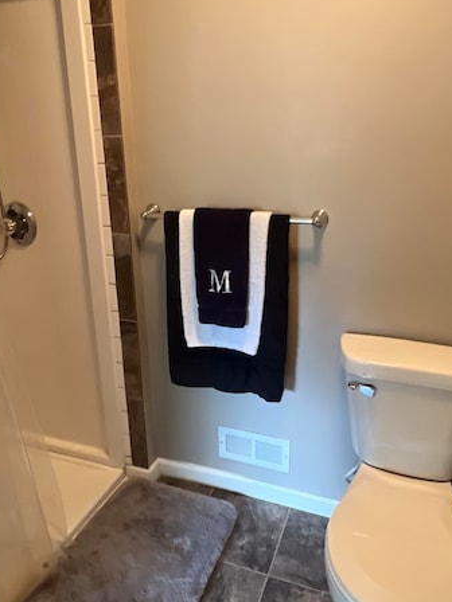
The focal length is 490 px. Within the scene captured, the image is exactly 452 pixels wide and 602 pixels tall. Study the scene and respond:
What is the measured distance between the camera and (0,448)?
135 centimetres

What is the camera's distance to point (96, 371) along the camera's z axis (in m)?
1.98

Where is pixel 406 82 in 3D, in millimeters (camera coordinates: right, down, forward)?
(495, -596, 1285)

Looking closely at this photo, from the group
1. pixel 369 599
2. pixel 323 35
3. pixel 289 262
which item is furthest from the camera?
pixel 289 262

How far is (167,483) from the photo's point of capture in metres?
2.03

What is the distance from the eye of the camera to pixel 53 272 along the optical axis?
1907 millimetres

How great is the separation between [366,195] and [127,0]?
3.14ft

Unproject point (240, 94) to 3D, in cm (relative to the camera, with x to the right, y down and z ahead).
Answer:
(5, -63, 145)

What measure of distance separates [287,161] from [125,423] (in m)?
1.21

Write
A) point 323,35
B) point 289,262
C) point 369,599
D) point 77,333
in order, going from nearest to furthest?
point 369,599
point 323,35
point 289,262
point 77,333

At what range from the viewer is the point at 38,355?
6.85 ft

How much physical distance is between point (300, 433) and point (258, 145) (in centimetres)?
101

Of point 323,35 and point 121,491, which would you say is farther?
point 121,491

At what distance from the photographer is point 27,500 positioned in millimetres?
1489

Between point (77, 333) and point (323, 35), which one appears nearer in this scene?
point (323, 35)

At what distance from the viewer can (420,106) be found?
129cm

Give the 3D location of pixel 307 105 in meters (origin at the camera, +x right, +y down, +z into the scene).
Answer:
(0.24, -0.57, 1.40)

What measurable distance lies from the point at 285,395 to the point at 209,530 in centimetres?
55

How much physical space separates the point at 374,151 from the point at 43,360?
154 cm

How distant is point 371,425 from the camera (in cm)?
142

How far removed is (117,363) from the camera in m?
1.91

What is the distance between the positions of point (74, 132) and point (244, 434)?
1.24 m
